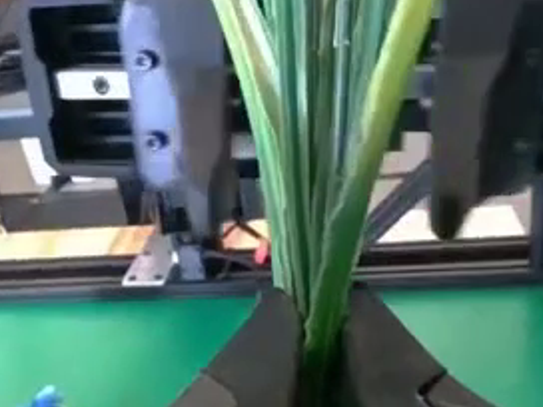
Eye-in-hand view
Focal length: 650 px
### Which is farther out, the surface at [54, 354] or the surface at [34, 282]?
surface at [34, 282]

### Work out how far the surface at [334, 82] is from the camera's viewpoint. [cm] No need to be exact. Digits only.
10

### Does the camera see the surface at [466, 166] from a shorter distance than the surface at [230, 298]?
yes

